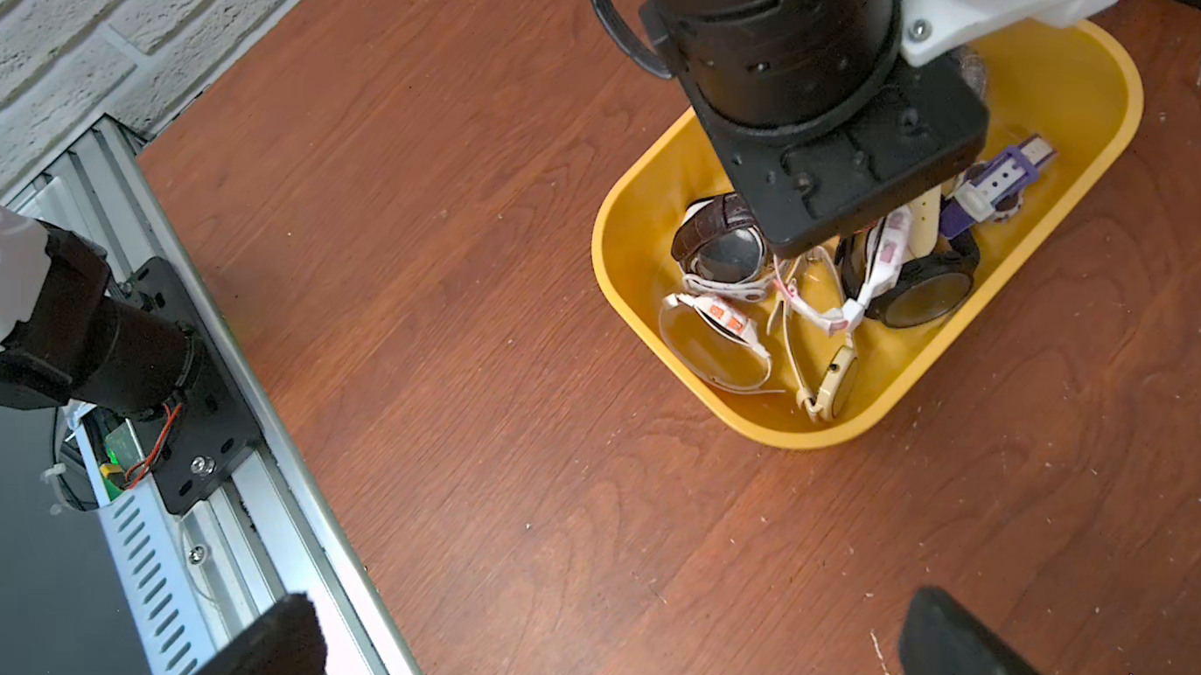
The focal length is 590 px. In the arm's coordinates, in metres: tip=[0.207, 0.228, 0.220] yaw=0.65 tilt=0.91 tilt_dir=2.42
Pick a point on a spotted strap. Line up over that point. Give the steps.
Spotted strap: at (889, 239)
Going straight down, the gripper lands at: (727, 595)
Offset right in the image ≈ 0.087 m
Offset up in the image ≈ 0.142 m
Image right, in the arm's axes = (cos(yaw), sin(yaw)) = (cos(0.65), sin(0.65)) = (0.796, 0.605)
Image up, in the arm's axes = (-sin(yaw), cos(yaw)) = (-0.605, 0.796)
Move = offset right * image right + offset up * image up = 0.087 * (0.796, 0.605) + 0.142 * (-0.605, 0.796) = (-0.017, 0.166) m
New position = tip + move = (0.207, 0.228) + (-0.017, 0.166) = (0.190, 0.394) m
Distance to move = sqrt((-0.017)^2 + 0.166^2) = 0.167 m
Lined up before the move (within 0.02 m)? 0.167 >= 0.02, so no
